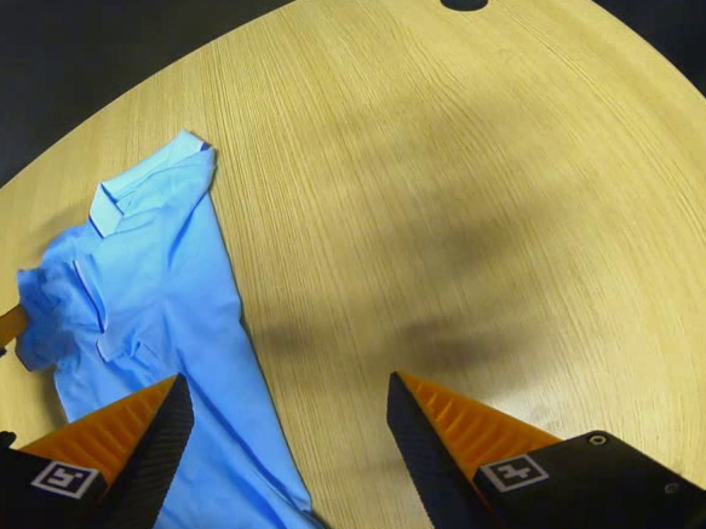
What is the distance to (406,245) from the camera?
261 millimetres

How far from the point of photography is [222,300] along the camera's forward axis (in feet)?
0.920

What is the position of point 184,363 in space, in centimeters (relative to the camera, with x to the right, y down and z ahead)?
(-12.4, 9.0, 26.8)

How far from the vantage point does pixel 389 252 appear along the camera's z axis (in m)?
0.263

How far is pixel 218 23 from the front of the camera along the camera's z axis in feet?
1.227

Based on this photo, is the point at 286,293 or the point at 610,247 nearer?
the point at 610,247

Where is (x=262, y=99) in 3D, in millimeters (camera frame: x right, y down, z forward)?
(-88, -189, 352)

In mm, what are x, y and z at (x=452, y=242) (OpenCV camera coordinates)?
(67, -15, 252)

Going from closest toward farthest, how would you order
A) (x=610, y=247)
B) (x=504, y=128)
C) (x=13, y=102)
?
1. (x=610, y=247)
2. (x=504, y=128)
3. (x=13, y=102)

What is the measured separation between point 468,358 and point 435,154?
0.543 ft

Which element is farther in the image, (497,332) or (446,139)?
(446,139)

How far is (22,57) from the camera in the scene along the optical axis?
0.275 m

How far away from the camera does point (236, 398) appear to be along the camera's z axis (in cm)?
24.9

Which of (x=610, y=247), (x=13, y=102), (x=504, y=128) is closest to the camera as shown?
(x=610, y=247)

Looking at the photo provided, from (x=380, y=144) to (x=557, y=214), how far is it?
14.9 centimetres

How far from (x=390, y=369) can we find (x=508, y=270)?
0.333 feet

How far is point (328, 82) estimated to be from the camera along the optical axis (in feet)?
1.092

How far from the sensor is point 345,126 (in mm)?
309

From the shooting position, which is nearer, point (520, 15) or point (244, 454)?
point (244, 454)

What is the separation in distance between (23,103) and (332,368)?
56.1 cm

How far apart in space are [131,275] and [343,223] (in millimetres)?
206

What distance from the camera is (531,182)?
248mm

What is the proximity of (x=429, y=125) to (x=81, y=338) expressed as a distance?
404mm
